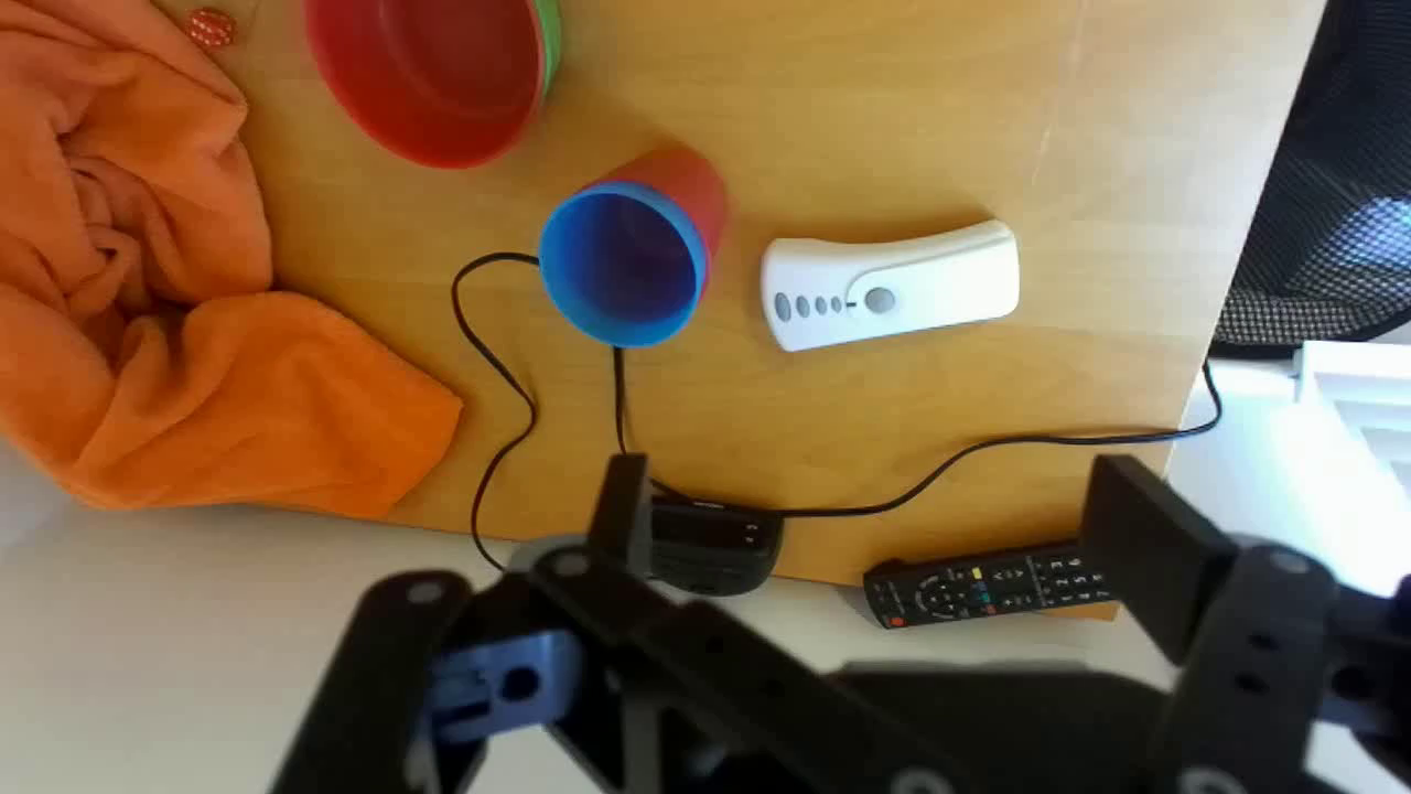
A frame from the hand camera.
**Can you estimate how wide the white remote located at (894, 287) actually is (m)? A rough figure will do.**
0.05

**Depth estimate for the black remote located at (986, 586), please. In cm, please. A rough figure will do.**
51

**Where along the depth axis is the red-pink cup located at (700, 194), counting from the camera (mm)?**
390

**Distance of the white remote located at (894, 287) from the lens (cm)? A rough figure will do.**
41

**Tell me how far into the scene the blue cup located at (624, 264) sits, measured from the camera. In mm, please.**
427

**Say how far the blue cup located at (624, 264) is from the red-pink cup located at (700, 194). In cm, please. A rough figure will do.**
6

